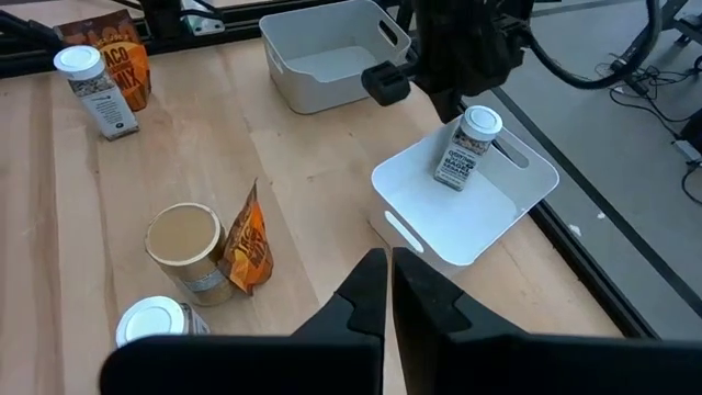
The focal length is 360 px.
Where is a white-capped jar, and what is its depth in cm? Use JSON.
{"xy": [478, 127], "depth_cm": 39.0}
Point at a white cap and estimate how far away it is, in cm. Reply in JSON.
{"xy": [79, 61], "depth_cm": 38.2}
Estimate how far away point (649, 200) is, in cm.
164.1
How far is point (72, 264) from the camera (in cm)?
36.9
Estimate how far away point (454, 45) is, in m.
0.34
